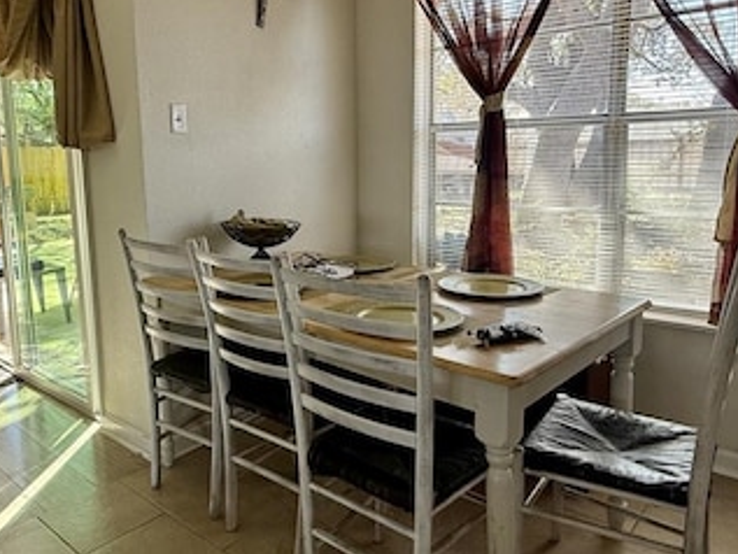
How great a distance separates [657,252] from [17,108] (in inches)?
116

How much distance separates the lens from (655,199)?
239 cm

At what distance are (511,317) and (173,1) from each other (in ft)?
5.45

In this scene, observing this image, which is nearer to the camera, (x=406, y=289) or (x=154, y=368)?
(x=406, y=289)

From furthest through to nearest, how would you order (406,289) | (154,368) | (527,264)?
(527,264) > (154,368) > (406,289)

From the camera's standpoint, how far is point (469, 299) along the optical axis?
1.95 m

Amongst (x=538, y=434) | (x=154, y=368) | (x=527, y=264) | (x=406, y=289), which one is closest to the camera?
(x=406, y=289)

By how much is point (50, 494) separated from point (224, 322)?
1043 mm

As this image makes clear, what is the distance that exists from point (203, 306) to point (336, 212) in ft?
4.48

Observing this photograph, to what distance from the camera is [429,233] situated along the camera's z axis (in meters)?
2.99

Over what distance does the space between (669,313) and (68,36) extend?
2.55 meters

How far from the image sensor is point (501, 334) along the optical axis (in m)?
1.52

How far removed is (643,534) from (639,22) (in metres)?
1.80

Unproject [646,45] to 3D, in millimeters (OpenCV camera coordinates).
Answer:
(1019, -882, 2301)

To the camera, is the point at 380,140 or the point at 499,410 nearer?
the point at 499,410

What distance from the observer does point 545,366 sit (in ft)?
4.52

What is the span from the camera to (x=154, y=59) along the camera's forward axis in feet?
6.78

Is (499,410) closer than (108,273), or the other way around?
(499,410)

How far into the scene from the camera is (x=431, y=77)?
9.34 ft

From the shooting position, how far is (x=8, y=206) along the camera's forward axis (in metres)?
2.88

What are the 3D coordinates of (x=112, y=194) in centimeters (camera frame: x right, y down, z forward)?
(-105, -34, 226)

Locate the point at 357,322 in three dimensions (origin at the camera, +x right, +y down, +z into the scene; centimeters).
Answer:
(-4, 9, 124)

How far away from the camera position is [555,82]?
2.49 m
